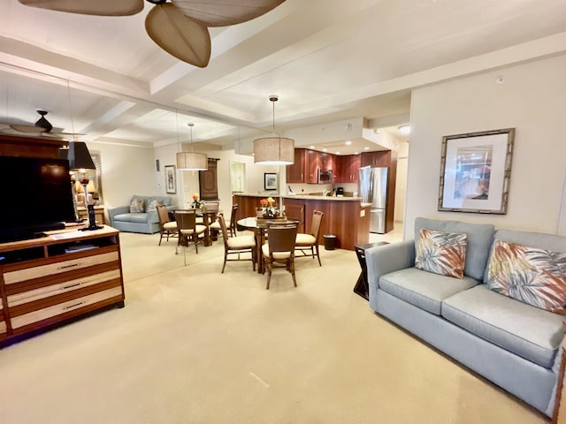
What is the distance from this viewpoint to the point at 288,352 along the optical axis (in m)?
1.92

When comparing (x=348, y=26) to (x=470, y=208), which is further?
(x=470, y=208)

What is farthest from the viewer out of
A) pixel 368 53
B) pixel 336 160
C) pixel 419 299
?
pixel 336 160

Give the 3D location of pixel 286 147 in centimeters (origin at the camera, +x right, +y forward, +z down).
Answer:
(4, 312, -86)

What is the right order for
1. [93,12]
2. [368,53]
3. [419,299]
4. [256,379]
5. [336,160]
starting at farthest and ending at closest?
[336,160] > [368,53] > [419,299] > [256,379] > [93,12]

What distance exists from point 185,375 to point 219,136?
3750 millimetres

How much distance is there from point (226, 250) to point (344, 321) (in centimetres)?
197

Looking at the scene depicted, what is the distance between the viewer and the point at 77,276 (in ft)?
7.57

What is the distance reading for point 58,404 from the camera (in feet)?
4.87

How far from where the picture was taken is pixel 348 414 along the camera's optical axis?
1413mm

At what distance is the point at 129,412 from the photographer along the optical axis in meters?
1.43

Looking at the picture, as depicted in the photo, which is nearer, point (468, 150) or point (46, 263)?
point (46, 263)

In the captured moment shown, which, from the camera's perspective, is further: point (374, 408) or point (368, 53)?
point (368, 53)

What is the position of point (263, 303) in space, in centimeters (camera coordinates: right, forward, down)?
(-22, 269, 106)

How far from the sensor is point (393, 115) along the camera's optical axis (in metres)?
4.10

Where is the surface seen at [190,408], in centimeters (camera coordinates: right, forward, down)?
(-58, 146, 123)

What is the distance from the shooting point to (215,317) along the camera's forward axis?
7.94 feet

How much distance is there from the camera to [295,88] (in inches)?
133

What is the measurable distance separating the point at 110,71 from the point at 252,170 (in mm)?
3251

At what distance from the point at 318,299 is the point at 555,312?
6.25ft

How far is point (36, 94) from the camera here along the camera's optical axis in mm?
2590

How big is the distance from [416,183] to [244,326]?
2697 mm

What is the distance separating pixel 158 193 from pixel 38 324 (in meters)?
2.03
